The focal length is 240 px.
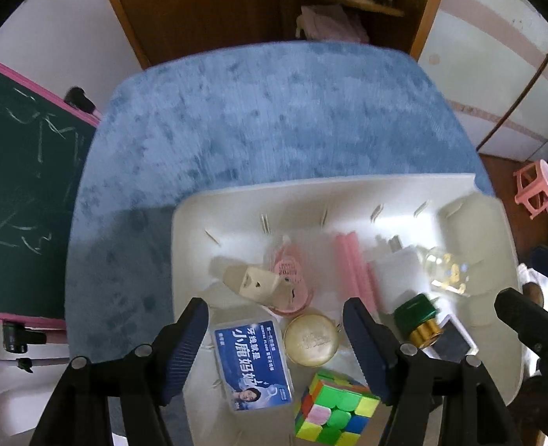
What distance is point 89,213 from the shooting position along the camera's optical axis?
0.901ft

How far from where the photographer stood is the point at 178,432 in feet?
0.576

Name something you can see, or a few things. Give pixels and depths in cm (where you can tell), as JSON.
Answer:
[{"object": "pink stool", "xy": [537, 189]}, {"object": "blue floss box", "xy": [253, 365], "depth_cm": 17.7}, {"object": "pink bar", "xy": [351, 267], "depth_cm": 22.0}, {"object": "clear case", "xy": [448, 267]}, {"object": "round cream compact", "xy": [311, 339], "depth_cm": 19.9}, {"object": "white block", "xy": [394, 267], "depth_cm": 20.3}]

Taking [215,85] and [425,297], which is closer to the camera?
[425,297]

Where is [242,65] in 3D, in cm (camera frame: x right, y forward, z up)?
(-5.6, 36.3, 28.4)

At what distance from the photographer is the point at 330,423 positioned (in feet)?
0.452

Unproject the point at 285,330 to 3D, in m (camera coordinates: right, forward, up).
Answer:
(0.011, 0.215, -0.103)

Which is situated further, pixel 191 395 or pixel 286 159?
pixel 286 159

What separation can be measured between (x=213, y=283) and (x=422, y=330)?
0.203 m

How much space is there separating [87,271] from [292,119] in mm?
345

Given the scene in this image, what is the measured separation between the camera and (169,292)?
0.769 feet

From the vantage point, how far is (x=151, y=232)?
0.259m

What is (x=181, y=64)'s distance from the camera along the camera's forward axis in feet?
1.256

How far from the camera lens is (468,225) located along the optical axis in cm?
21.5

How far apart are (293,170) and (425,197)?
15.2 centimetres

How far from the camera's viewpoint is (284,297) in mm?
210

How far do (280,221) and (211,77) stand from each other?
305 mm

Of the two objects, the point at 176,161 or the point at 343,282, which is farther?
the point at 176,161
